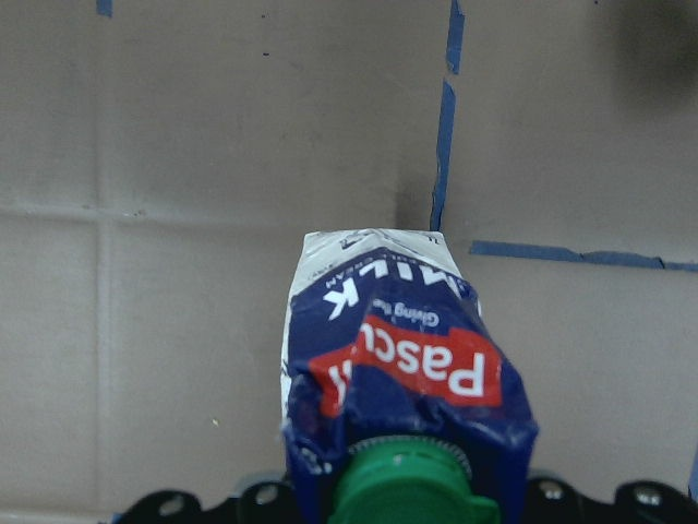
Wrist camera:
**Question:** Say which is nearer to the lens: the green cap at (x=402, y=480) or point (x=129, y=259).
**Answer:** the green cap at (x=402, y=480)

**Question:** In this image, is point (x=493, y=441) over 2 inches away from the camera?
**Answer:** yes

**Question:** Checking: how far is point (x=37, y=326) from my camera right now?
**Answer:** 37.0 centimeters

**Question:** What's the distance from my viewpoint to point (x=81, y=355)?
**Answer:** 37.5 centimeters

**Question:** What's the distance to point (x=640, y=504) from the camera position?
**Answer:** 10.5 centimeters

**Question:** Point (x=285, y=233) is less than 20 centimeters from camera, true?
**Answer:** no

